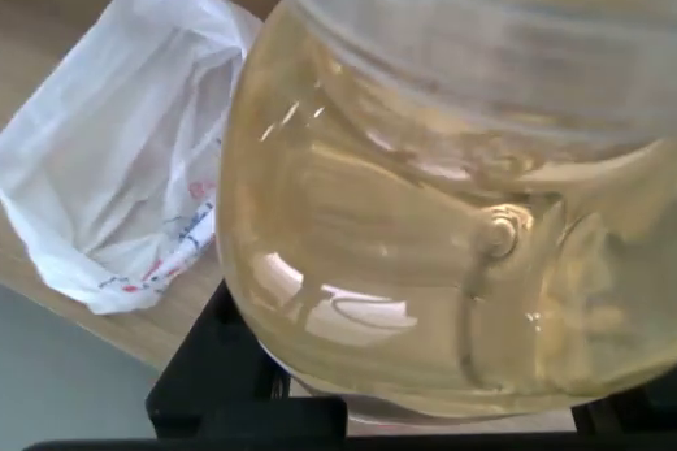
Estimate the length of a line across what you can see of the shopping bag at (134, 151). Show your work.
Actual size ~ 32.4 cm
Edge pixels: (36, 267), (250, 16)
Size in pixels = sqrt((250 - 36)**2 + (267 - 16)**2) = 330 px
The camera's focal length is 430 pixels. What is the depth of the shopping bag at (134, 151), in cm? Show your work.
Depth = focal length * actual size / size in pixels = 430 * 32.4 / 330 = 42.2 cm
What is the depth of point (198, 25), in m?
0.456
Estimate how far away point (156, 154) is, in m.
0.485
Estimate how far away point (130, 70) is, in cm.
45.3
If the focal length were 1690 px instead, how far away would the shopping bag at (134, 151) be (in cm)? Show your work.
Depth = focal length * actual size / size in pixels = 1690 * 32.4 / 330 = 165.9 cm
